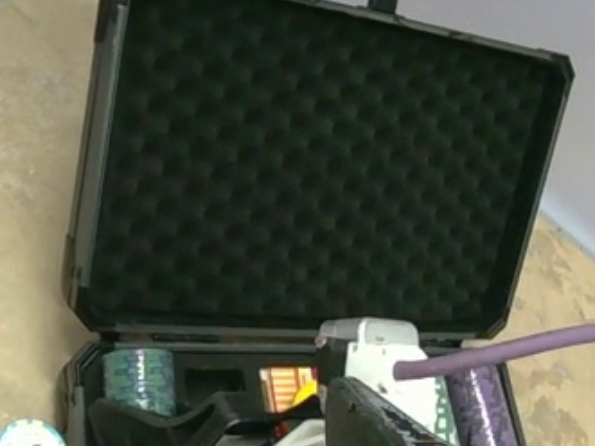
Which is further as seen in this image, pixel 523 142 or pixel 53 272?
pixel 523 142

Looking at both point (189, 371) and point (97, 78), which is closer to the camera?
point (97, 78)

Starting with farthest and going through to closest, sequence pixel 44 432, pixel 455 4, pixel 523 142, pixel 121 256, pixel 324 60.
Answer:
pixel 455 4
pixel 523 142
pixel 324 60
pixel 121 256
pixel 44 432

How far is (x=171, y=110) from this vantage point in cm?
45.3

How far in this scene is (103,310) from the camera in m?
0.452

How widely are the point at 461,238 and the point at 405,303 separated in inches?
2.50

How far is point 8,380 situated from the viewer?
45.2 centimetres

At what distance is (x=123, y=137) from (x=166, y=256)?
79 millimetres

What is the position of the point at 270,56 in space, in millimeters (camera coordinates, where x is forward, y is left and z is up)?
(474, 18, 100)

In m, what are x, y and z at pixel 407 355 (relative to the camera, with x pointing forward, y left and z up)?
(0.322, -0.043, -0.054)

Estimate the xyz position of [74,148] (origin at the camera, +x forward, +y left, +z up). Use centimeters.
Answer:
(54.7, 16.2, 5.4)

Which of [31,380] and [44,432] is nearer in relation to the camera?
[44,432]

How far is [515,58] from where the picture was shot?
1.828 feet

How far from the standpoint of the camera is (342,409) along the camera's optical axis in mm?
135

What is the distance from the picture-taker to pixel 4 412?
0.443 m

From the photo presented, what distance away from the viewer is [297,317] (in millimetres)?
528

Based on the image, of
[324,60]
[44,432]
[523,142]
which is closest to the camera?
[44,432]

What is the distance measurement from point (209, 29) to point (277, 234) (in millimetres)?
139

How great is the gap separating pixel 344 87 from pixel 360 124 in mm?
29

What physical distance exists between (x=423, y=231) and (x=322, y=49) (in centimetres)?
15.6

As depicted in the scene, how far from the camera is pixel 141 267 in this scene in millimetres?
465

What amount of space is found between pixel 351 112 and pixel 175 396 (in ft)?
0.704

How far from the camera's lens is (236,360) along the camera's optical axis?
483 millimetres
